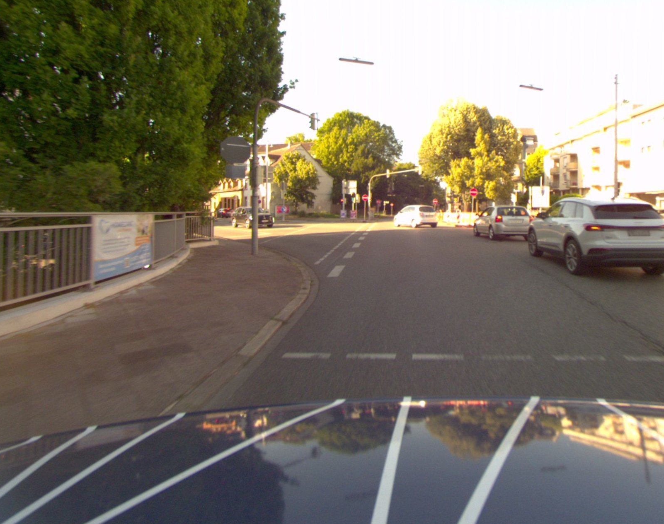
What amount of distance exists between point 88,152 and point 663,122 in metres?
47.0

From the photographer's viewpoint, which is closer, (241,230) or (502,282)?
(502,282)

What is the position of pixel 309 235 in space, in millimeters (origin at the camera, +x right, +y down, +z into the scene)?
(-1072, -1507, 21952)

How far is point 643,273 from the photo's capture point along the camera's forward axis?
5.84m

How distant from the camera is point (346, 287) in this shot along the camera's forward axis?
318 inches

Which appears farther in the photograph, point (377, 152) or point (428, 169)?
point (377, 152)

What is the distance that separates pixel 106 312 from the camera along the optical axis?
6.49m

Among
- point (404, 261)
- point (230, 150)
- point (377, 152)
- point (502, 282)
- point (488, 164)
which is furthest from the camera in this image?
point (377, 152)

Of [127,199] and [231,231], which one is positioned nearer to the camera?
[127,199]

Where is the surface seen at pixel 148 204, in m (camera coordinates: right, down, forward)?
(-4.62, -1.57, 10.90)

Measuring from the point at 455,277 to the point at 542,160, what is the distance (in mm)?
71065

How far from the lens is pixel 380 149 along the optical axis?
7469cm

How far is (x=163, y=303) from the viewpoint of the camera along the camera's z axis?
6950 millimetres

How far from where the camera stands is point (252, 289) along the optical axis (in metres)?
7.91

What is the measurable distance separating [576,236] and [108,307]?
26.7 ft

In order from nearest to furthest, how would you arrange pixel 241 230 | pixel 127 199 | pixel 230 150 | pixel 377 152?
pixel 127 199 < pixel 230 150 < pixel 241 230 < pixel 377 152

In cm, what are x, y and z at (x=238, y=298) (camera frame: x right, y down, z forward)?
(-154, 59, 724)

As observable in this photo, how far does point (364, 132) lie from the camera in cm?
7112

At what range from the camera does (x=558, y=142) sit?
185 feet

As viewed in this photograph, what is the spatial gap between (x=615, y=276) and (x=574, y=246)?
94cm

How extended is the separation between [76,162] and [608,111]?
56843 millimetres

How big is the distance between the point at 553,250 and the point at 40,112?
1121 cm

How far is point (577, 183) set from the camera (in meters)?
49.9
